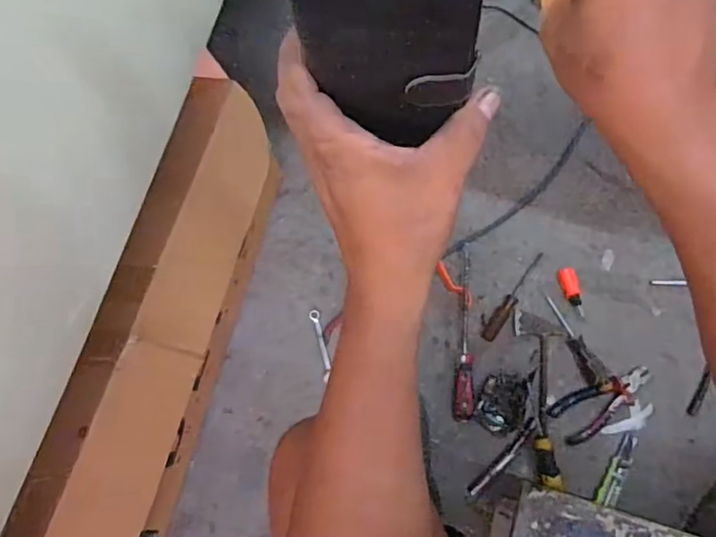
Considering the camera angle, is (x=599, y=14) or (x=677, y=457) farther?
(x=677, y=457)

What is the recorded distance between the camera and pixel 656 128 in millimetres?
253

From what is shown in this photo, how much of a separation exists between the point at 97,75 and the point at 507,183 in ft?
2.47

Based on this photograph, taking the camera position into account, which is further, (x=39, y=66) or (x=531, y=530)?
(x=531, y=530)

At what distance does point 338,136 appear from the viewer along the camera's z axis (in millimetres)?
272

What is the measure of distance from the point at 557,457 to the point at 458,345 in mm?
235

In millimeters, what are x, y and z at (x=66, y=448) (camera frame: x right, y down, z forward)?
(-308, 190, 582)

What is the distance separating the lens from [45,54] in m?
0.35

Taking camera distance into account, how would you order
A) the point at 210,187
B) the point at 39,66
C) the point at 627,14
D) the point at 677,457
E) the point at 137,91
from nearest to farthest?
the point at 627,14 < the point at 39,66 < the point at 137,91 < the point at 210,187 < the point at 677,457

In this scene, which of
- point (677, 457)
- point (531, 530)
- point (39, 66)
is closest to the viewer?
point (39, 66)

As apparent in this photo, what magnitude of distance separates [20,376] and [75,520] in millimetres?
310

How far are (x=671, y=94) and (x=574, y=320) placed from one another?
2.428 feet

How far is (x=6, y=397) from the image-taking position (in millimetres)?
366

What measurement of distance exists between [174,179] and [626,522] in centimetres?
68.1

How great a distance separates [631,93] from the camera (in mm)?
251

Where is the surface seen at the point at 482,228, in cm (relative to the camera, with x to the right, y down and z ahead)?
(22.8, -7.4, 96.8)

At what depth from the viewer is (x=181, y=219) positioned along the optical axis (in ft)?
2.25

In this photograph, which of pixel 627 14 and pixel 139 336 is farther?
pixel 139 336

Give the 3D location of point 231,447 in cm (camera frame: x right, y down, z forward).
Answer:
(-21.1, 30.0, 90.8)

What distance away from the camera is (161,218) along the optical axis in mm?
665

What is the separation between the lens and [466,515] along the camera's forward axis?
826 millimetres

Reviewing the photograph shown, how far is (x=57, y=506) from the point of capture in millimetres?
579

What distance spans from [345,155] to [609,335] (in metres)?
0.79
